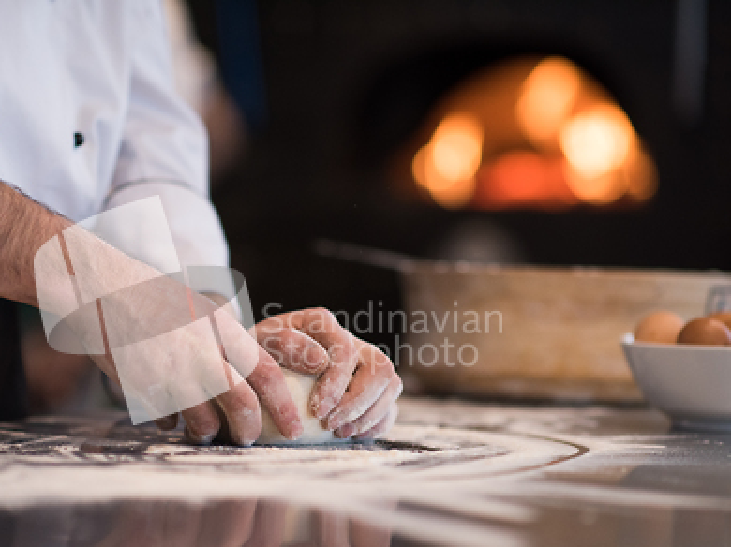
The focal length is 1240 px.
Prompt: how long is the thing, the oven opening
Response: 0.54 metres

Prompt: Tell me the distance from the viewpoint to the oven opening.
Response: 2.83 metres

